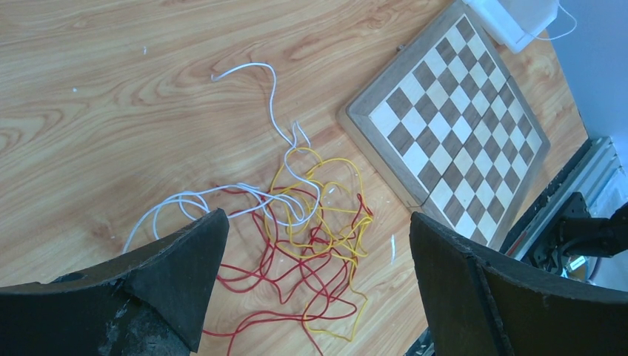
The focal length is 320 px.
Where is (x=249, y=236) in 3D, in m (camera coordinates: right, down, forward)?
(-0.066, 0.052, 0.303)

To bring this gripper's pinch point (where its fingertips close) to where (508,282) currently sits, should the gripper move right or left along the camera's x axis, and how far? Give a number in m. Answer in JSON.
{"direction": "right", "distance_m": 0.045}

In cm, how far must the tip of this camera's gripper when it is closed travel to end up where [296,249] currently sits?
18.3

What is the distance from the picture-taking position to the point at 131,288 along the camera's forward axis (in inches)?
2.88

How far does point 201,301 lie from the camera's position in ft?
0.390

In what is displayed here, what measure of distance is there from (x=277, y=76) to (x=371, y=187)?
0.162 metres

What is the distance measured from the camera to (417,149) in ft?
1.251

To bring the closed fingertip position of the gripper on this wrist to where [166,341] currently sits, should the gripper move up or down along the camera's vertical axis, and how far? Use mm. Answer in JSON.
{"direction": "down", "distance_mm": 29}

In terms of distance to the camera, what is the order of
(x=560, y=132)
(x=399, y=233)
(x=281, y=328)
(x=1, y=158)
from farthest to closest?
1. (x=560, y=132)
2. (x=399, y=233)
3. (x=281, y=328)
4. (x=1, y=158)

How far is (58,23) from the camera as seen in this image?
0.818ft

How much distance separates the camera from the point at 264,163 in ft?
1.039

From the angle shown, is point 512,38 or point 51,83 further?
point 512,38

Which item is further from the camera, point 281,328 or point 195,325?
point 281,328

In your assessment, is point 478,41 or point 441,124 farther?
point 478,41

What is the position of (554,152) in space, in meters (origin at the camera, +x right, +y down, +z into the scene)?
(0.428, -0.052, 0.579)

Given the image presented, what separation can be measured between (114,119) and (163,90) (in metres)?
0.046

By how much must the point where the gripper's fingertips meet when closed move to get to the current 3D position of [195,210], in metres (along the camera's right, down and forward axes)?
(-0.108, 0.009, 0.133)

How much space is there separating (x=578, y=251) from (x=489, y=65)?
1.099 ft

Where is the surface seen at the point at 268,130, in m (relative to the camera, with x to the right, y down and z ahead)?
(-0.052, -0.050, 0.323)

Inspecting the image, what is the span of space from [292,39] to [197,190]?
19.1 cm

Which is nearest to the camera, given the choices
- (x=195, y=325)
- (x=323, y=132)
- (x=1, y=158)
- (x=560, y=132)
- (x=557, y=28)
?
(x=195, y=325)

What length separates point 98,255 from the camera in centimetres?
24.6

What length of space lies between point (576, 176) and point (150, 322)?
2.477 ft

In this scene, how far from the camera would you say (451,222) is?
0.396 m

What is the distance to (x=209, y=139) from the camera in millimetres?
295

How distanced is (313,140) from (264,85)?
0.249 ft

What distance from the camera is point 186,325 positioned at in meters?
0.105
